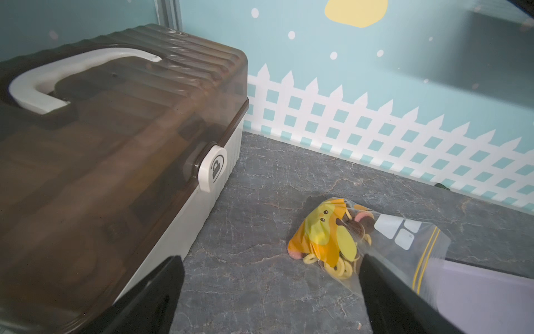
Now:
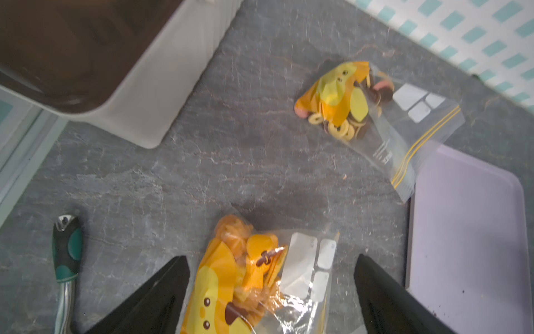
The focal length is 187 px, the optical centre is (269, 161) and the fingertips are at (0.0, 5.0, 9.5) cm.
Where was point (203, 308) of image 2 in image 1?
out of view
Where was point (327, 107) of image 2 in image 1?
[318, 247]
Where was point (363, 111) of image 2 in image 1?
[352, 250]
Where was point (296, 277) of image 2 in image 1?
out of view
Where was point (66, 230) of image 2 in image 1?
out of view
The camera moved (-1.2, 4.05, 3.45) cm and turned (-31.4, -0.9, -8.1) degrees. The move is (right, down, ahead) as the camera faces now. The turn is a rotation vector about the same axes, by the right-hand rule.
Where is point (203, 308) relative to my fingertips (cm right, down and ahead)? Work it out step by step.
Match in image 1: out of view, so can't triangulate
Depth by eye ≈ 19.0 cm
Right of the camera ≈ -6.8 cm
Down from the camera ≈ 14.0 cm
Offset = (right, down, depth) − fingertips = (-6.8, 14.0, 19.0) − (0.0, 5.0, 9.5) = (-6.8, 9.0, 9.5) cm
If I closed now, would that point be between the fingertips? no
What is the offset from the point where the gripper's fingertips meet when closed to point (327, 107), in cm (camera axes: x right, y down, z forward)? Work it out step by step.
Match in image 1: (318, 247)
Lens distortion: small, but non-square pixels can throw off triangulation
Depth by eye ≈ 27.6 cm
Right of the camera ≈ 8.5 cm
Down from the camera ≈ -7.5 cm
Offset = (right, down, depth) − fingertips = (8.5, -7.5, 27.6) − (0.0, 5.0, 9.5) = (8.5, -12.5, 18.1) cm
If I closed now, would that point be between the fingertips? no
